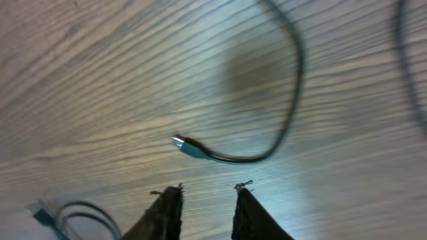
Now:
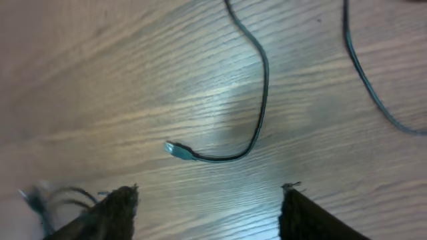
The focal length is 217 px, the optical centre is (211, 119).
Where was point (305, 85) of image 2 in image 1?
[336, 87]
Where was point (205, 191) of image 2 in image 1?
[220, 202]
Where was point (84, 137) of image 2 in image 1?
[80, 153]
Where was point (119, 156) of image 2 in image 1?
[122, 171]
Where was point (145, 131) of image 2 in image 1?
[147, 144]
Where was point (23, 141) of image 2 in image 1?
[15, 158]
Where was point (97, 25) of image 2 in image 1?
[67, 21]
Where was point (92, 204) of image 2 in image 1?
[101, 217]
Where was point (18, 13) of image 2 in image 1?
out of view
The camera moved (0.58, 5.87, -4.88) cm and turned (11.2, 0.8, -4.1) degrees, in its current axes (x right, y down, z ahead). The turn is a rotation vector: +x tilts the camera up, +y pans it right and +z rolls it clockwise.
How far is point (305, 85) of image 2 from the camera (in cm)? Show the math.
Match in image 1: (336, 87)
Lens distortion: small
With the camera's turn undone = (336, 87) rotated by (-11.2, -0.8, 4.1) degrees = (332, 138)
Shift in y = 138 - 85 = 53 px
Pixels from centre = 138 - 119 = 19 px
Depth = (focal length × move down - pixels from centre × move ahead) / shift = (217 × 5.87 - 19 × (-4.88)) / 53 = (1273.79 - (-92.72)) / 53 = 1366.51 / 53 = 25.8 cm
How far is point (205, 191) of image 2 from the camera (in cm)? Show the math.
Match in image 1: (220, 202)
Lens distortion: small
With the camera's turn undone = (220, 202) rotated by (-11.2, -0.8, 4.1) degrees = (210, 256)
Shift in y = 256 - 191 = 65 px
Pixels from centre = 256 - 119 = 137 px
Depth = (focal length × move down - pixels from centre × move ahead) / shift = (217 × 5.87 - 137 × (-4.88)) / 65 = (1273.79 - (-668.56)) / 65 = 1942.35 / 65 = 29.9 cm
